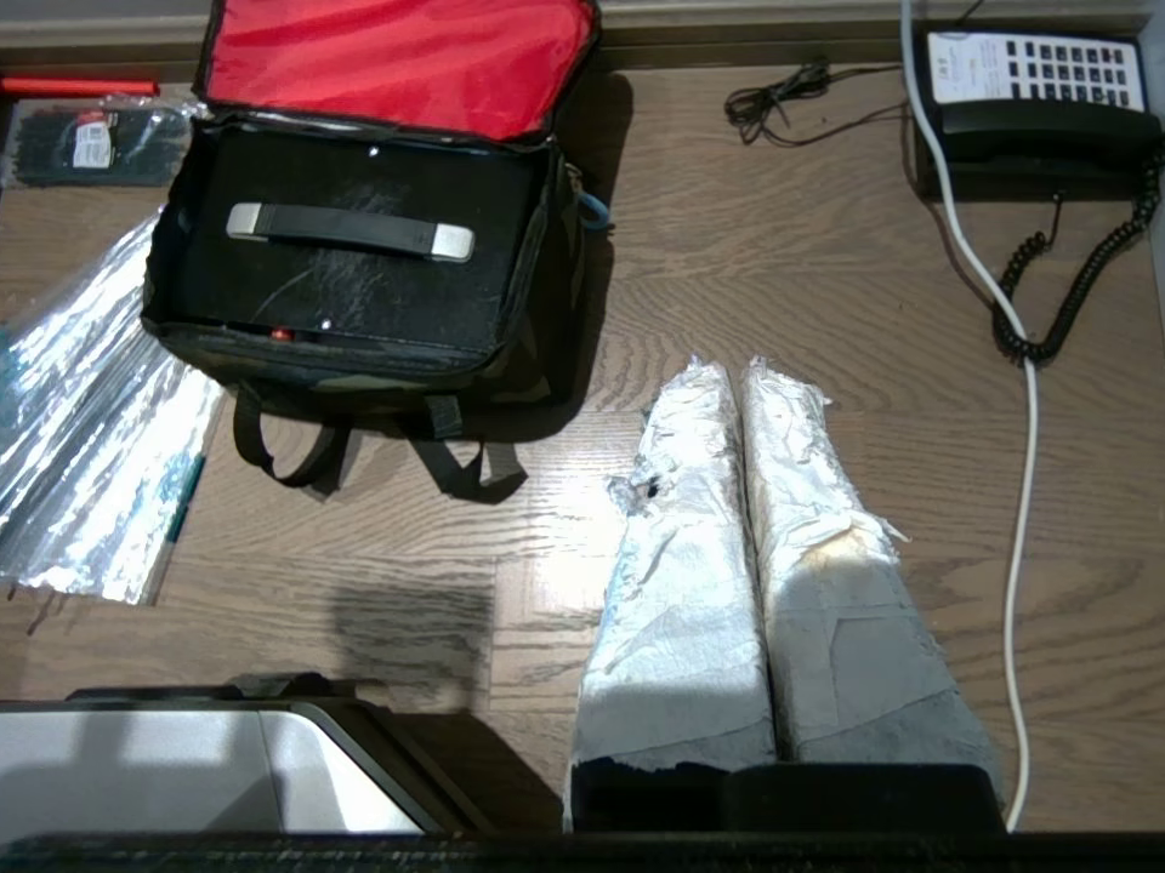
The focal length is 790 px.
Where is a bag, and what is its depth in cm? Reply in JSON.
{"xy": [365, 262], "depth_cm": 60.6}
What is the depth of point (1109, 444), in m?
0.696
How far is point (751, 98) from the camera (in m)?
0.787
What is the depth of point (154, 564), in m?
0.704
